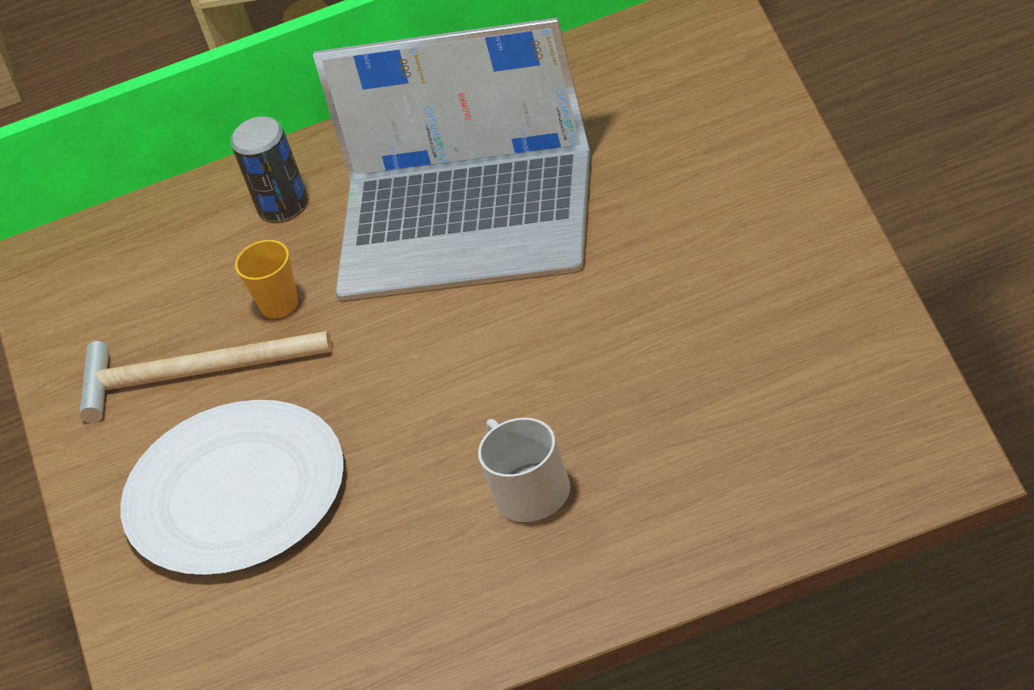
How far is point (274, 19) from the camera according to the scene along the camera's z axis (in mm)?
6334

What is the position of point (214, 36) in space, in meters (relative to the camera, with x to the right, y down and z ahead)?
(-0.448, -0.457, 5.568)

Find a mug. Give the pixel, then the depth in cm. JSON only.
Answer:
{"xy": [523, 469], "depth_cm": 421.9}

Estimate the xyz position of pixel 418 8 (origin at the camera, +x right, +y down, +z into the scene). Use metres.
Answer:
(-0.122, -0.417, 4.651)

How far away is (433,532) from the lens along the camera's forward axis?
4.189 m

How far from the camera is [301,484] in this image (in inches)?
168.57

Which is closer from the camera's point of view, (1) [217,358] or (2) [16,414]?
(1) [217,358]

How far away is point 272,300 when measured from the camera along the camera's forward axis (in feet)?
14.647

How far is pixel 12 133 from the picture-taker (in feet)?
15.121

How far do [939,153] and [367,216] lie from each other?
1.436 metres

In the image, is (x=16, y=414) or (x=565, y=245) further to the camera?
(x=16, y=414)

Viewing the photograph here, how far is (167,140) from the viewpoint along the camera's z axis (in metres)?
4.680

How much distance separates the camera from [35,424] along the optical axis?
4462 millimetres

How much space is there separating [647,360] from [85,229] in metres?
0.808

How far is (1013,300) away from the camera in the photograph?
547.6 centimetres

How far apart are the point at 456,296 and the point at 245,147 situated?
325 mm

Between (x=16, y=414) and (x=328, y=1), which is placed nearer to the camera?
(x=16, y=414)

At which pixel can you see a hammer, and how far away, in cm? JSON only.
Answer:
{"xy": [185, 366], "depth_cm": 444.0}

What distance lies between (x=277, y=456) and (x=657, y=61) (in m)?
0.737
